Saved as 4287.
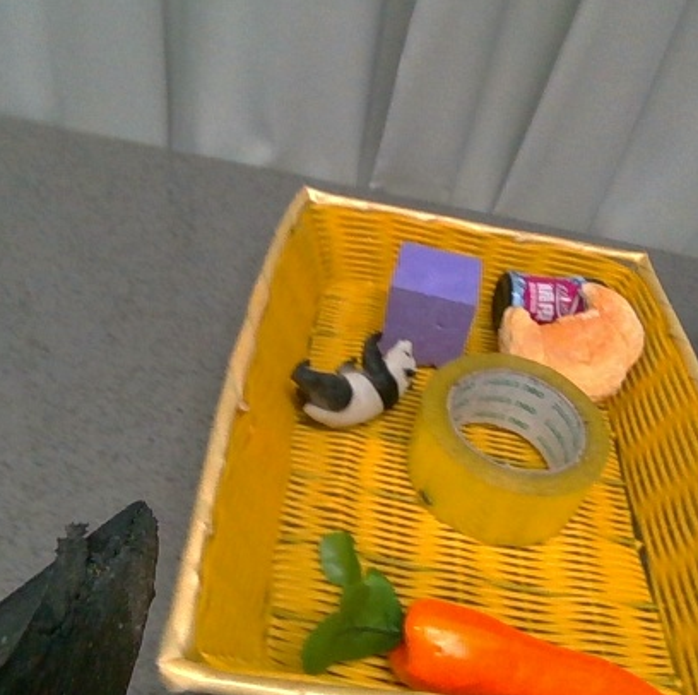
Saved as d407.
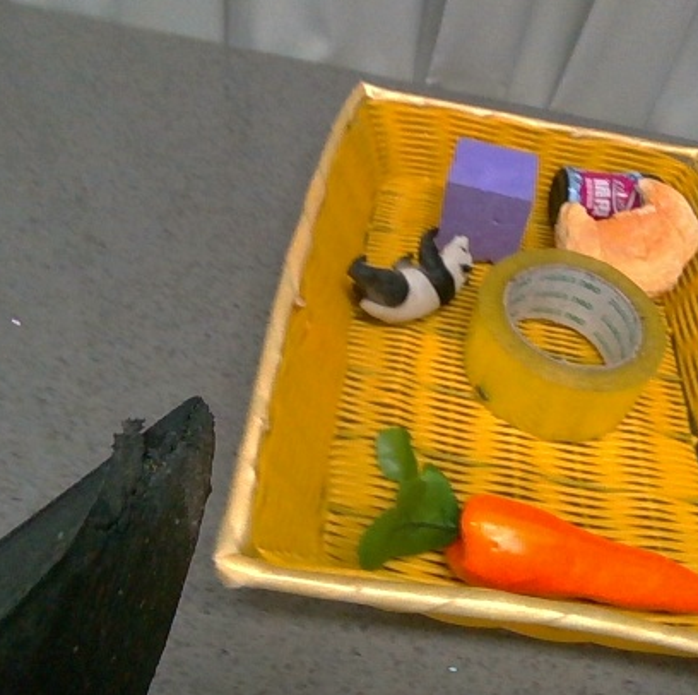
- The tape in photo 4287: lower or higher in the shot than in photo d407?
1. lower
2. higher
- 1
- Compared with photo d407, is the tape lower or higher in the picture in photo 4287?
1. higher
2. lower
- 2
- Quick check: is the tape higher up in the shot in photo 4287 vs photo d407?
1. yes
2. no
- 2
